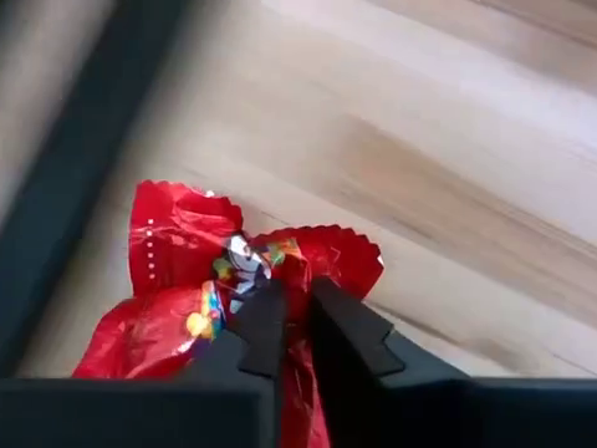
**Could you estimate how far the point at <508, 250> is from the camera in cm?**
11.4 centimetres

**In this picture, how far from the camera is the red candy packet near <174, 255> in cm?**
9.3 centimetres

**Along the viewing direction, how far away is the point at <314, 32> in cm?**
11.5 centimetres

**Kindly provide the distance between the point at <197, 120> and the red candy packet near <174, 255>. I need it in cm.**
4.3 centimetres

**What depth would a depth sensor at the camera report for the point at <398, 174> in cm?**
11.4 centimetres

**Find the depth of the point at <148, 121>. I need it in cm.**
11.5 centimetres

**distance from camera to the point at <111, 280> in cm?**
11.3 centimetres

**Distance of the point at <592, 97> relative to the point at <314, 32> in cm?**
7.8 centimetres

